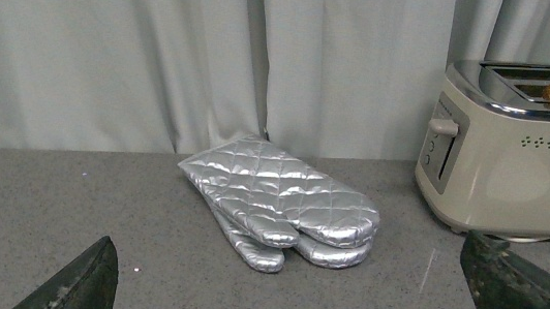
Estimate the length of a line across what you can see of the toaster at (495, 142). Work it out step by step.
Actual size ≈ 22.5 cm
Edges: (495, 63), (495, 234)
Size in pixels = 234 - 63 = 171 px
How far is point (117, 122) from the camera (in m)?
0.67
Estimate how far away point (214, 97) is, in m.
0.63
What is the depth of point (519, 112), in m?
0.43
